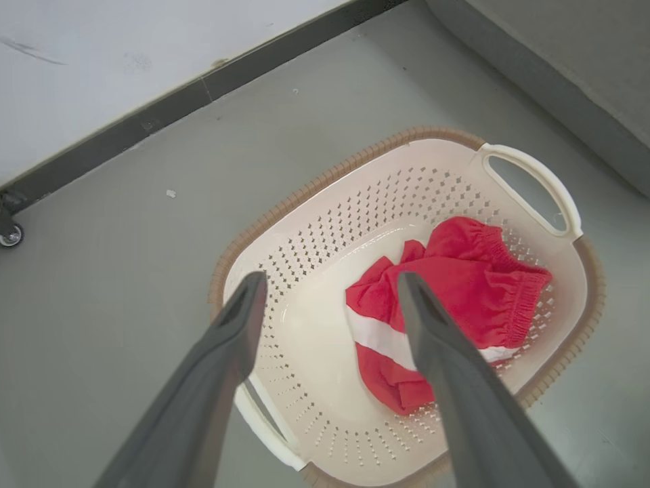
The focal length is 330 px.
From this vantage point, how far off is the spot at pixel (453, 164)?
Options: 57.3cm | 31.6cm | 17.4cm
31.6cm
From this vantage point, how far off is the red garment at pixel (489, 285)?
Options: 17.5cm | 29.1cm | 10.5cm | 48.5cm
29.1cm
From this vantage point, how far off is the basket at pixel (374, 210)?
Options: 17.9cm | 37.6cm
37.6cm
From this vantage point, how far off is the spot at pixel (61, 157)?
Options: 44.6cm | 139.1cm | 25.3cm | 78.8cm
44.6cm
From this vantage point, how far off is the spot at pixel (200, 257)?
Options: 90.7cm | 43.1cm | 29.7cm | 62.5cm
43.1cm
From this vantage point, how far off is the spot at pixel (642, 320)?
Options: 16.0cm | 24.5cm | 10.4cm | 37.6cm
37.6cm
